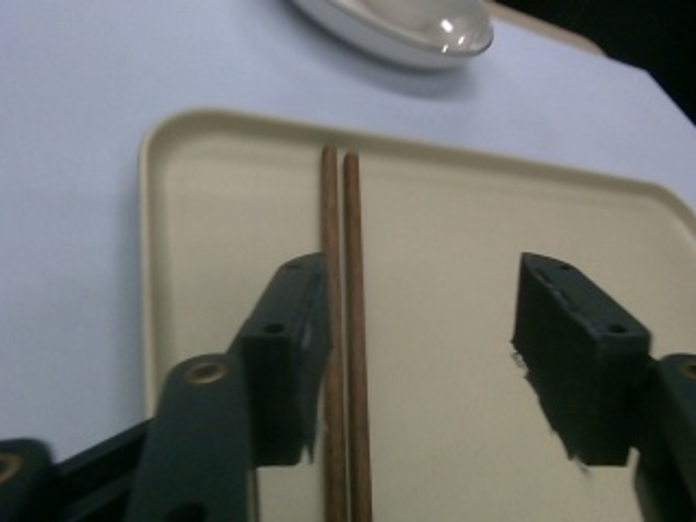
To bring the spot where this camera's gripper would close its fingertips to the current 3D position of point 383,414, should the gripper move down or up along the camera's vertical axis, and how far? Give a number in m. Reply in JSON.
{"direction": "down", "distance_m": 0.045}

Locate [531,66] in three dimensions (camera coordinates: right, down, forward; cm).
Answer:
(17.0, -18.0, 42.5)

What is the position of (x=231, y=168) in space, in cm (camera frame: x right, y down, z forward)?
(-4.8, -3.8, 19.8)

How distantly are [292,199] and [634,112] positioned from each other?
429mm

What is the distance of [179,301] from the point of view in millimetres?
155

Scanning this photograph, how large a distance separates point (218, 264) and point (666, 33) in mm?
1290

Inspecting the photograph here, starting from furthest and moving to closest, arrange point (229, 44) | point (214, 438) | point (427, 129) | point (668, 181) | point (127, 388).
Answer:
point (668, 181), point (427, 129), point (229, 44), point (127, 388), point (214, 438)

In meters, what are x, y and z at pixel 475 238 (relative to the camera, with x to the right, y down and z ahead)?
(0.065, -0.012, 0.237)

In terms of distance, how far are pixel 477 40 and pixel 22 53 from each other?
0.271m

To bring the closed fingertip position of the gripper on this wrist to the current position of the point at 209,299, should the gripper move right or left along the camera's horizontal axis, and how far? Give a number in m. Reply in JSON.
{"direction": "left", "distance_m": 0.062}

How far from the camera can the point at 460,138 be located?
297 millimetres

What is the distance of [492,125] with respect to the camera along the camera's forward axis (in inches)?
12.84

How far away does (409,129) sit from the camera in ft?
0.919

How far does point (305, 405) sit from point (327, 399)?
8.0cm

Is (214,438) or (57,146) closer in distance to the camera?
(214,438)

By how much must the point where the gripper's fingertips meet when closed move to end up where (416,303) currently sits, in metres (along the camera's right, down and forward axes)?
(0.012, 0.010, 0.083)

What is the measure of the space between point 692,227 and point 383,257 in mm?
280

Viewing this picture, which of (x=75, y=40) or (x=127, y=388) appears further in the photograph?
(x=75, y=40)

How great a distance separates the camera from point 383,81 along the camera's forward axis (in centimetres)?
30.1

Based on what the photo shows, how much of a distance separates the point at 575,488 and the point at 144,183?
0.192m

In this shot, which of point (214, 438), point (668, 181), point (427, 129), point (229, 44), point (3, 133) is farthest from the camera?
point (668, 181)

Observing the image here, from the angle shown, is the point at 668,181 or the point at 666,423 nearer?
the point at 666,423

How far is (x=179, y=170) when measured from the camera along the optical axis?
18.6 centimetres

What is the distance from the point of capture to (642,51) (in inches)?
43.30

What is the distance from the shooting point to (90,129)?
189 mm

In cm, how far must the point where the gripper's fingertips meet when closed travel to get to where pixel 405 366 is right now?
7.1

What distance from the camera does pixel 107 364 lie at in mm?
139
